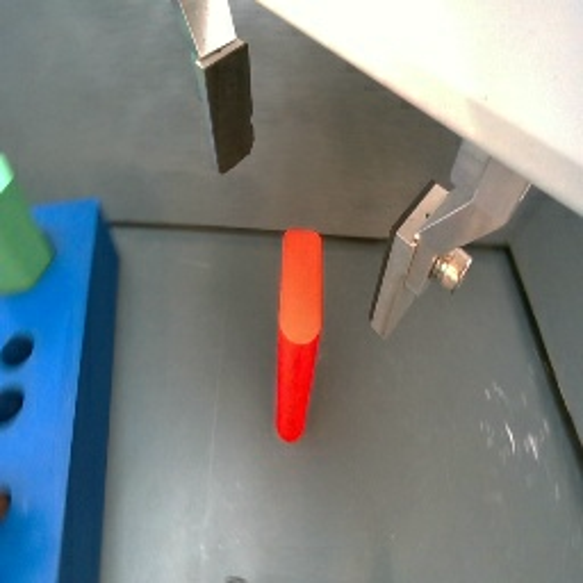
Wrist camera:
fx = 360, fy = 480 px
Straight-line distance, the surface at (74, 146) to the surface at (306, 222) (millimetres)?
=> 207
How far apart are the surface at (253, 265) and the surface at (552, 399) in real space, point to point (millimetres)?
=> 243
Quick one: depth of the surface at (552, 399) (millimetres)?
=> 261
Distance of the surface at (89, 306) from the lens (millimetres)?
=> 230
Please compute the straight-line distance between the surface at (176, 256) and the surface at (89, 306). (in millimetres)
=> 91
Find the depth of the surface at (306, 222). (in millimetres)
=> 315
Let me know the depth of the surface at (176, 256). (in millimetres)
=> 309
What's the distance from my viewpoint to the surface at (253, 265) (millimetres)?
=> 308
